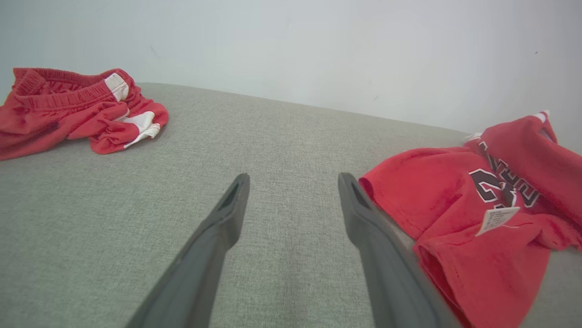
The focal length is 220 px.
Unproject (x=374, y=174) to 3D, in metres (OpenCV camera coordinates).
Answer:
(0.088, 0.000, 0.233)

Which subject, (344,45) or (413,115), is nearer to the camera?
(344,45)

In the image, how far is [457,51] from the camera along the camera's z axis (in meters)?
0.559

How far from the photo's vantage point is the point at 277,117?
36.3 cm

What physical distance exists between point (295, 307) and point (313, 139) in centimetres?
22.2

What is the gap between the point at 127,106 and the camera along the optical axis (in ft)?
0.904

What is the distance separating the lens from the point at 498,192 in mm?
271

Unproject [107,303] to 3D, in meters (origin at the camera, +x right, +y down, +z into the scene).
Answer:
(-0.124, 0.086, 0.139)

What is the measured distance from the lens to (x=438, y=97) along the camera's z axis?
627 millimetres

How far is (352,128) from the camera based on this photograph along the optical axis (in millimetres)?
375

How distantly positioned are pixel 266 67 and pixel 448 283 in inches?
22.94

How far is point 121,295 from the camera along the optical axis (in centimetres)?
14.4

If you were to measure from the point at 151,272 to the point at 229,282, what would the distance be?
5.8 centimetres

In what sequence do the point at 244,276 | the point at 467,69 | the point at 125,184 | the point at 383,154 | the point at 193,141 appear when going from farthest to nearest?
the point at 467,69, the point at 383,154, the point at 193,141, the point at 125,184, the point at 244,276

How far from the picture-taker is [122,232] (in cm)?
17.5

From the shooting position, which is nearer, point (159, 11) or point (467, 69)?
point (159, 11)

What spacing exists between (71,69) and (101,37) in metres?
0.141
